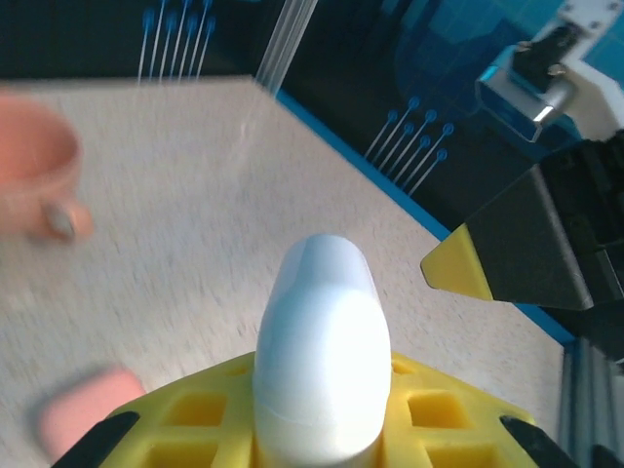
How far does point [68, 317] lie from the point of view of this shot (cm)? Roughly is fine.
About 28 centimetres
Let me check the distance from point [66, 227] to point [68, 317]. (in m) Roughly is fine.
About 0.07 metres
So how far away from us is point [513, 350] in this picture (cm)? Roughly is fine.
About 51 centimetres
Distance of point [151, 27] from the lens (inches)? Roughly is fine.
About 20 inches
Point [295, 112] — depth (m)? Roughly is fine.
About 0.75 metres
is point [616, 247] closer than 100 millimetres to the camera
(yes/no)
No
